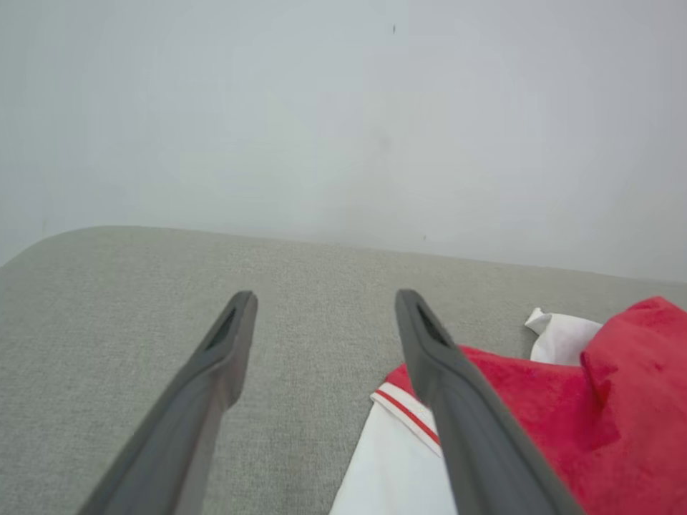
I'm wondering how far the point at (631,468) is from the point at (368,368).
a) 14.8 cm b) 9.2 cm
a
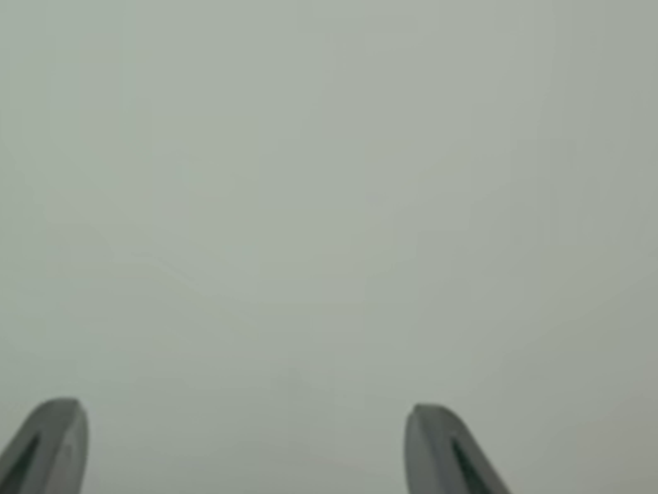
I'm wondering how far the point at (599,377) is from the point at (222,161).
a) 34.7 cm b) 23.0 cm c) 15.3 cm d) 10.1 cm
a
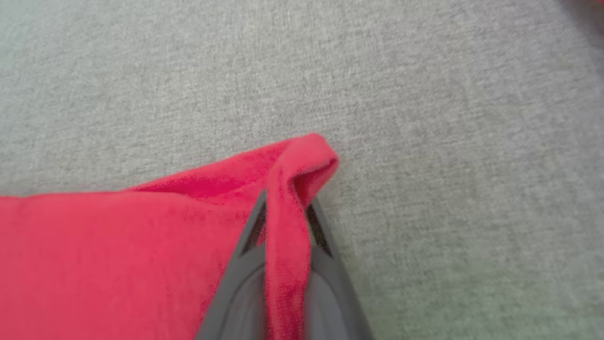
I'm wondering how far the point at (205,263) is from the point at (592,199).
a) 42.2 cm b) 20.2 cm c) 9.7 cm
c
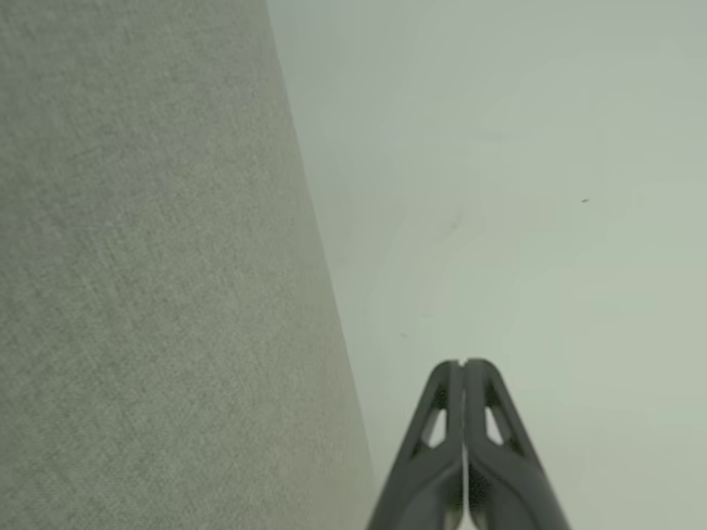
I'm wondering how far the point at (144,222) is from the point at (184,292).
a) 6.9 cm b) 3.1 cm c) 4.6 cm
b
